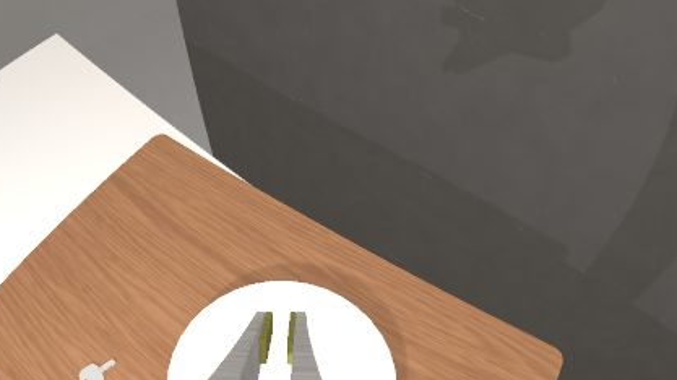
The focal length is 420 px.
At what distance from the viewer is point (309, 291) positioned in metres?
0.434

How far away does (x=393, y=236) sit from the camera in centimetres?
108.1

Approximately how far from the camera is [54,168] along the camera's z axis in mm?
533

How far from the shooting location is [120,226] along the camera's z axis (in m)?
0.486

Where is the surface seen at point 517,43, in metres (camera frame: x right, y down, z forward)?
(0.255, -0.203, 0.534)

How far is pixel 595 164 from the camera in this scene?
0.572 m

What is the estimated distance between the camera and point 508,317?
3.226 ft

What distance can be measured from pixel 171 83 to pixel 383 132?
1499 millimetres

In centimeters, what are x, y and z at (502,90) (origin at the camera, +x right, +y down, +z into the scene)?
(25.4, -15.0, 60.3)

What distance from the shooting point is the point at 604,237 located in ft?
2.102

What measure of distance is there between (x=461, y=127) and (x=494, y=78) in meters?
0.125

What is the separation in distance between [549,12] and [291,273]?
0.463m

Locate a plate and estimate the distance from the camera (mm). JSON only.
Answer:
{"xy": [336, 351], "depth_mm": 412}

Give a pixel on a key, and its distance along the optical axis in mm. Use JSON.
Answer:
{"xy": [94, 375], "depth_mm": 370}

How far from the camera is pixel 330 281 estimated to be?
464 mm
